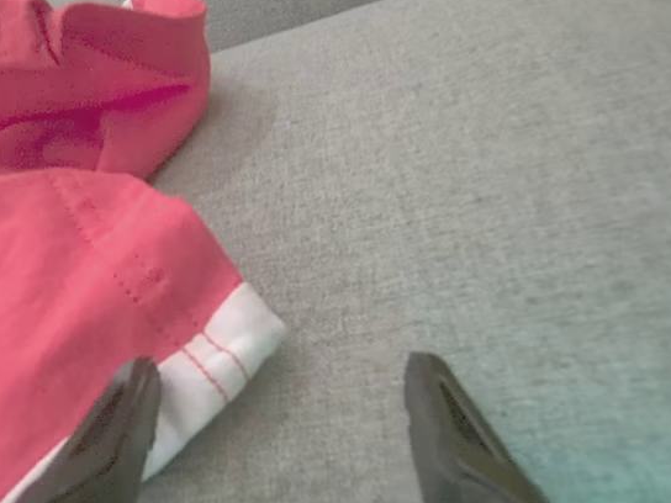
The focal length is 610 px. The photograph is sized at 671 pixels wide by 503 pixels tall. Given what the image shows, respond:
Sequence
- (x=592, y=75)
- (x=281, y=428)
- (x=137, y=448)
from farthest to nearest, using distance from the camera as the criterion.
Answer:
1. (x=592, y=75)
2. (x=281, y=428)
3. (x=137, y=448)

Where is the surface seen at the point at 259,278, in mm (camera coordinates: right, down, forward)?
(-17, 6, 132)

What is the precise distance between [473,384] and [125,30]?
0.413 ft

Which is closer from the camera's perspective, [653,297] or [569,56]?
[653,297]

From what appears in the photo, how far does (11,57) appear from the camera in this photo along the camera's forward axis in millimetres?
148

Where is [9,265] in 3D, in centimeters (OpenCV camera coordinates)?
(-6.3, 0.2, 11.2)

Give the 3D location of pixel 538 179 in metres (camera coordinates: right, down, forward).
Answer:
(0.042, -0.014, 0.133)

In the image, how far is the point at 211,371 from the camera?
0.10 meters

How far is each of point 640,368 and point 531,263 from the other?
0.090ft

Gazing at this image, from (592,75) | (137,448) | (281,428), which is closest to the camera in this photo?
(137,448)

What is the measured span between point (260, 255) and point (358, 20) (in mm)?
119

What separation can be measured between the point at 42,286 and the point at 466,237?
0.272ft

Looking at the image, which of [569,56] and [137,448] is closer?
[137,448]

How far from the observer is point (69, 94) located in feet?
0.53

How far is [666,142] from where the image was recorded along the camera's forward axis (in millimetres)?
132

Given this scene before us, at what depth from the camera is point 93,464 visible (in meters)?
0.08

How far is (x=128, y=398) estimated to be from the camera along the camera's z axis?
90 mm

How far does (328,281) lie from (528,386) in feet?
0.15

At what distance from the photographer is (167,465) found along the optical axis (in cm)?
10.5

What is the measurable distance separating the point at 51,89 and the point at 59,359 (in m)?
0.09

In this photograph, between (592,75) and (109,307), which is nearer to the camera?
(109,307)

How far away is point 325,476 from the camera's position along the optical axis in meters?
0.10

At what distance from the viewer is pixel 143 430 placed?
3.50 inches
